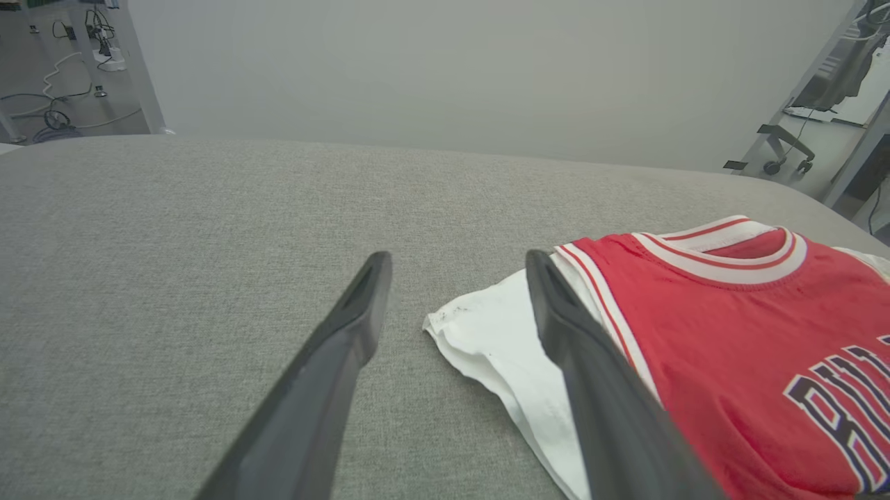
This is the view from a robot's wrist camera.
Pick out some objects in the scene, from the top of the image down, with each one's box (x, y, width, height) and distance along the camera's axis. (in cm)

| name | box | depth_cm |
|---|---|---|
| white power strip | [92, 47, 35, 25] | 131.4 |
| red and white shirt | [425, 216, 465, 283] | 20.0 |

